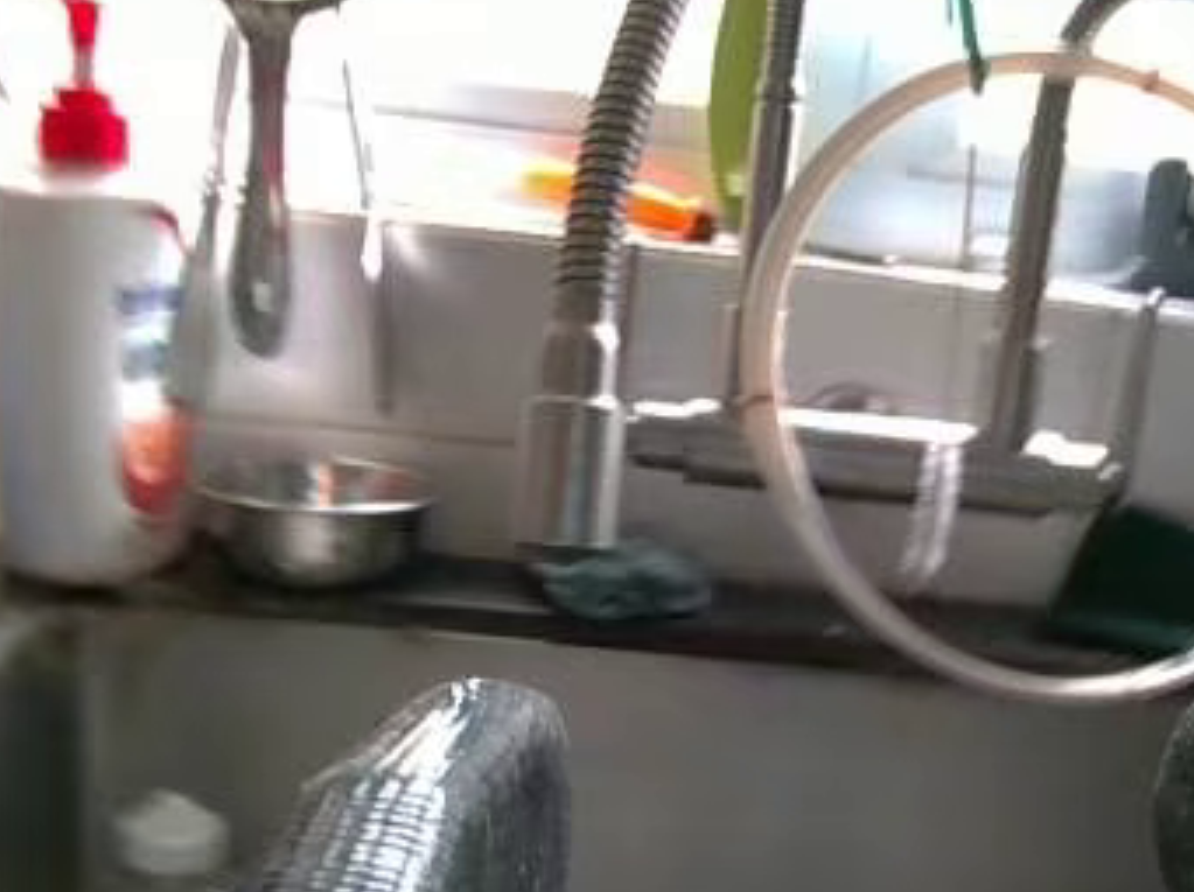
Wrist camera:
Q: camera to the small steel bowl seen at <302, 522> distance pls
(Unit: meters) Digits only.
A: 0.495
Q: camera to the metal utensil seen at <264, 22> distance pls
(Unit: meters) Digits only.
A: 0.495
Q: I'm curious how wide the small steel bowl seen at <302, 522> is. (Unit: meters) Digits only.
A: 0.075
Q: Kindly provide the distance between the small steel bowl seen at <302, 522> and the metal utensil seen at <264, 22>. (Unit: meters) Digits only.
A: 0.180
